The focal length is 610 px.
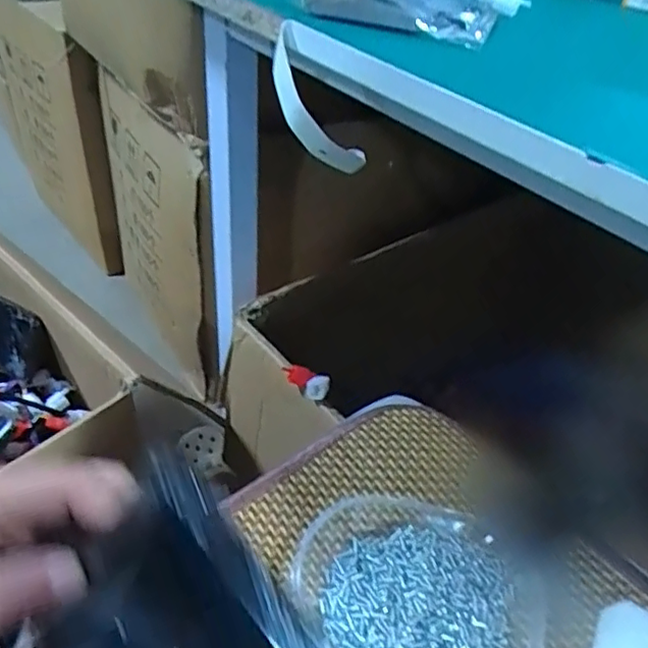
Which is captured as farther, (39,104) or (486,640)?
(39,104)

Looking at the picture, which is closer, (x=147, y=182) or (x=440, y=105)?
(x=440, y=105)

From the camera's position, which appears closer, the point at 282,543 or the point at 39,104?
the point at 282,543

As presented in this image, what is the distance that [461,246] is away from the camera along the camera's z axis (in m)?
1.002

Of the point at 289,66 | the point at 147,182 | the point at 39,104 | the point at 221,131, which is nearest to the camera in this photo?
the point at 289,66

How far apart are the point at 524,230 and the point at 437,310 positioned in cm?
20.4

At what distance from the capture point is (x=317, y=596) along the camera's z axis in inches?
14.84

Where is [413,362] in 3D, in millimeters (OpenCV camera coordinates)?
(170, 73, 1169)

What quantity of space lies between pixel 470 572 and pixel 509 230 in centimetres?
70.6

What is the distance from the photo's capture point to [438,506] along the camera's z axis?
0.425m

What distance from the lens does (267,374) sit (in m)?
0.700

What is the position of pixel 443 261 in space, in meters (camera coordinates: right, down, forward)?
(0.199, -0.104, 1.020)

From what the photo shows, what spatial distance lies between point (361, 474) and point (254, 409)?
32.9cm

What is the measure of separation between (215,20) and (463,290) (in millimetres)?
626

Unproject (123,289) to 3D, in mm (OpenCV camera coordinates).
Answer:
(-483, -82, 1481)

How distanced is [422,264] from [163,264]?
45.5cm

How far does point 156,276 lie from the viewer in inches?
44.40

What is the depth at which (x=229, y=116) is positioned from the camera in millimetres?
672

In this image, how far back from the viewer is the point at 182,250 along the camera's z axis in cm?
102.5

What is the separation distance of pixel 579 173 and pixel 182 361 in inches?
42.88

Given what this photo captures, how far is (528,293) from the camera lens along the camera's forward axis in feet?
3.607

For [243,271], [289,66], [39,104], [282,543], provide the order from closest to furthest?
[282,543] → [289,66] → [243,271] → [39,104]

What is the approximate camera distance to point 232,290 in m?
0.892
